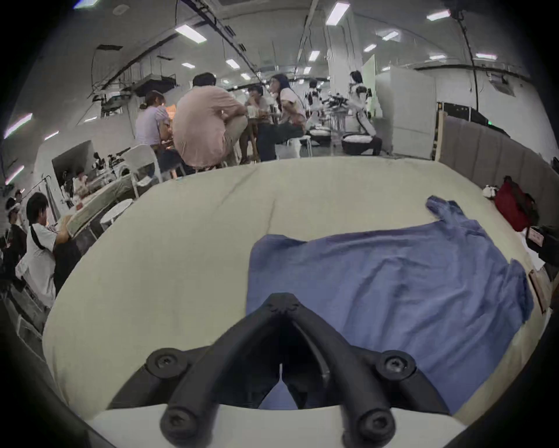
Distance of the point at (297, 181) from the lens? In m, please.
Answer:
0.551
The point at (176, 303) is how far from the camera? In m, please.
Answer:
0.218
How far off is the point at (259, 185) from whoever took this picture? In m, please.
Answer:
0.564
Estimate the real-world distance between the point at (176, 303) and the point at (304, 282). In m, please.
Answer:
0.211
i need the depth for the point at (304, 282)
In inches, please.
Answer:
9.3
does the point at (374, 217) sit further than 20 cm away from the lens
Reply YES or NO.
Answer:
YES
